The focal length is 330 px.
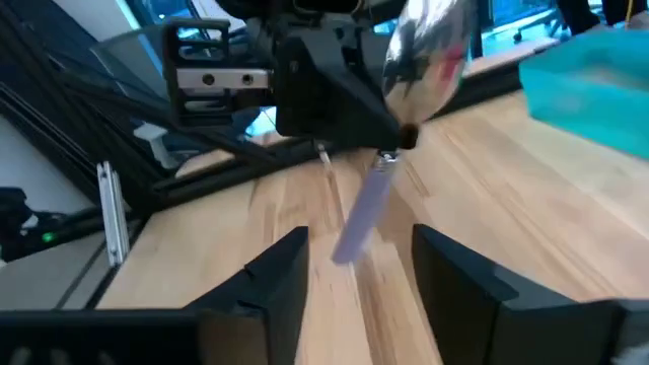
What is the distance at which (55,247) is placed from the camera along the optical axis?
571 millimetres

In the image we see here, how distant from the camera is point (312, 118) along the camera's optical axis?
0.185 m

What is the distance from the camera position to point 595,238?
10.22 inches

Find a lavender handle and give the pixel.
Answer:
[363, 215]

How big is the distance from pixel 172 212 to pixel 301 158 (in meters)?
0.227

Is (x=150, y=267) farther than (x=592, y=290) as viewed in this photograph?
Yes

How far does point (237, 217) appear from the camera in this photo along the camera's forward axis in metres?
0.456

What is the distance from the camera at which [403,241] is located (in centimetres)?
32.3

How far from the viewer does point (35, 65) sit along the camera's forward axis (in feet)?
1.325

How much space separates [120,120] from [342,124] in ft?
1.454

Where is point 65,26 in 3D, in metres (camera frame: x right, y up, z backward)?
(-1.997, 1.184, -2.467)

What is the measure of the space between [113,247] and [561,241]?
1.755ft

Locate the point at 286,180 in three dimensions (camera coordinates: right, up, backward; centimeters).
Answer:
(-6.5, 0.4, -49.5)

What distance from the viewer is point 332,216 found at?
39.2 centimetres

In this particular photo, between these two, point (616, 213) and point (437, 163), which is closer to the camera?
point (616, 213)

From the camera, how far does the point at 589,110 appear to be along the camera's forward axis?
337 millimetres

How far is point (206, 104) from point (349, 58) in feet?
0.284

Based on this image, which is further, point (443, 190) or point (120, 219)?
point (120, 219)
